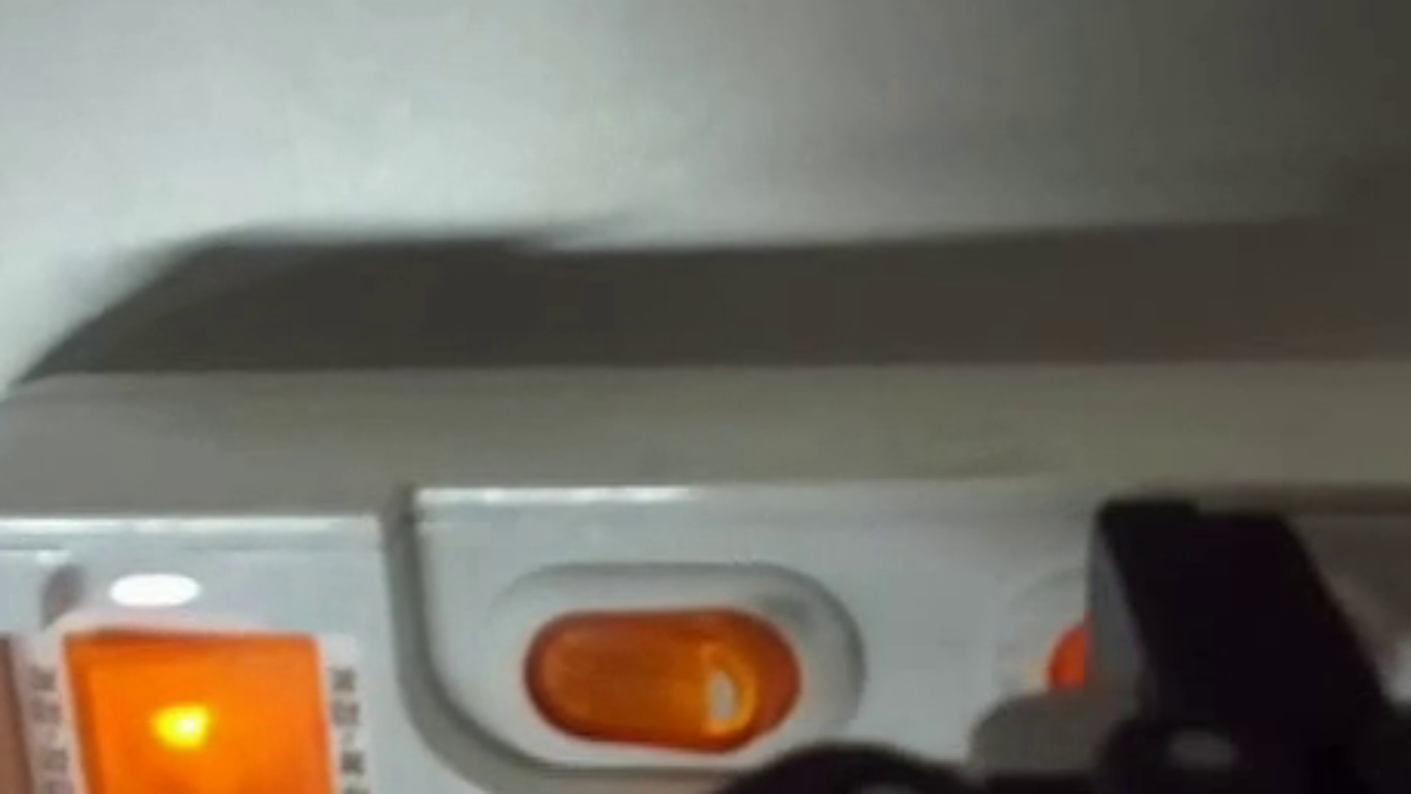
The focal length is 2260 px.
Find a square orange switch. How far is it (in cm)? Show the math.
Location: (205, 749)
Endpoints: (76, 747), (325, 725)
Span in the image = √((325 - 76)² + (747 - 725)²) = 250 px
Physical span ≈ 2.1 cm
Depth = focal length · physical span / span in the image = 2260 · 2.1 / 250 = 19.0 cm
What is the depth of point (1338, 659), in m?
0.14
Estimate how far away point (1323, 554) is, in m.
0.17
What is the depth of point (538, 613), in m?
0.18
